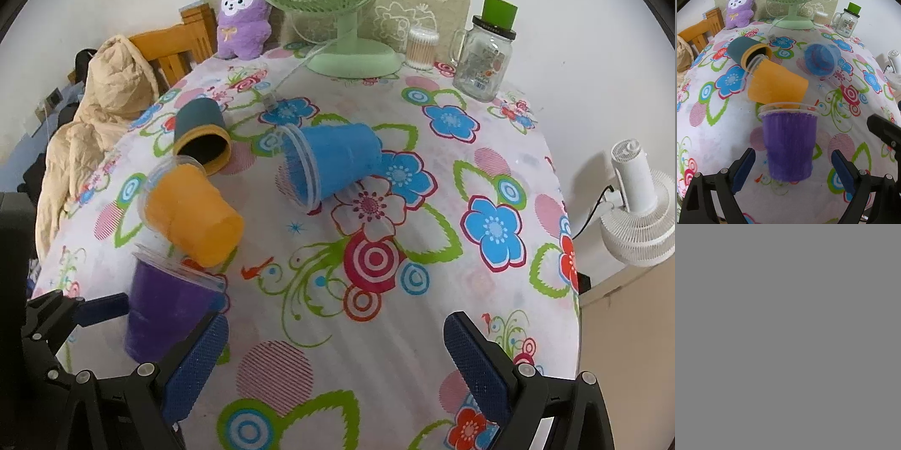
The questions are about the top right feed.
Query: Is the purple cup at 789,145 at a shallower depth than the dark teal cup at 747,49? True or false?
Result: True.
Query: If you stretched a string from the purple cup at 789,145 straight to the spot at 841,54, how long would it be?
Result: About 31.0 cm.
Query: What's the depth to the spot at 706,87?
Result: About 18.5 cm.
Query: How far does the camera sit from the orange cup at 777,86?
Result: About 12.8 cm.
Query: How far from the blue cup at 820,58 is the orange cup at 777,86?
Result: About 13.4 cm.
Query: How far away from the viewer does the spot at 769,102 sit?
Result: About 14.1 cm.
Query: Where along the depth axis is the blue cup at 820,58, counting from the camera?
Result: About 19.6 cm.
